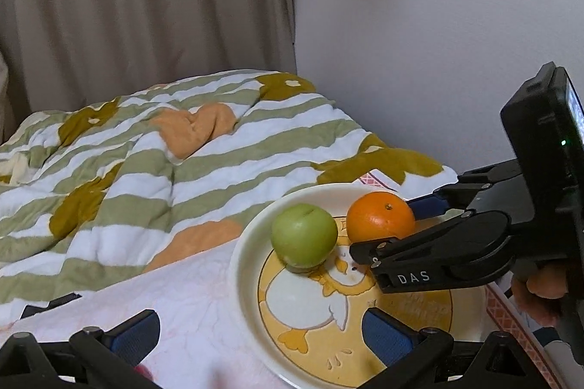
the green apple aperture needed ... 0.051 m
